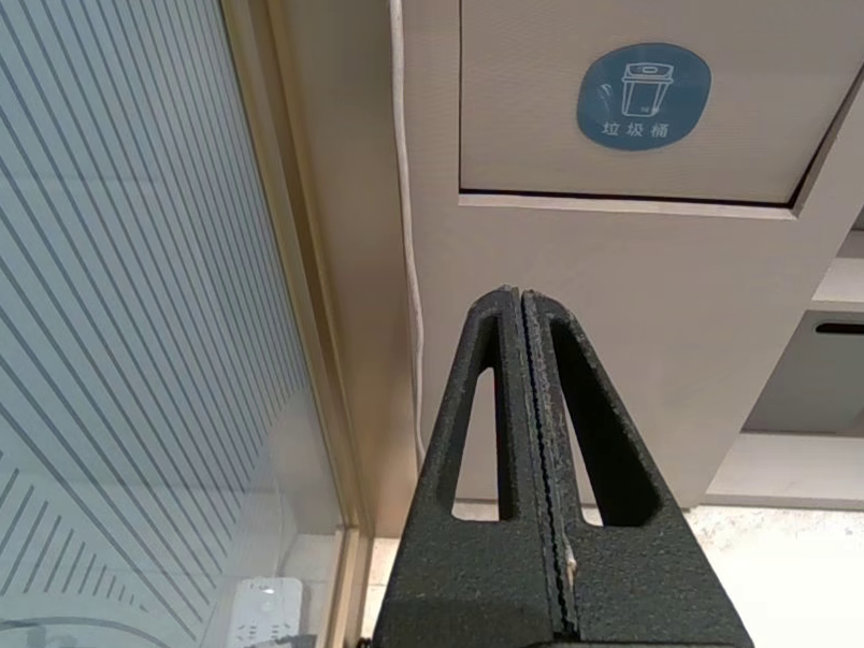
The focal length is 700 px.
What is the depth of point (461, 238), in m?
0.63
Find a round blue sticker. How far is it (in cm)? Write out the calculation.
Position in the image: (646, 83)
Edges: (579, 96), (707, 96)
Apparent size = 707 - 579 = 128 px
Actual size ≈ 9.5 cm
Distance from the camera = focal length * actual size / apparent size = 700 * 9.5 / 128 = 52.0 cm
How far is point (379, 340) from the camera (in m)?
0.64
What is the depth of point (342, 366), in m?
0.65
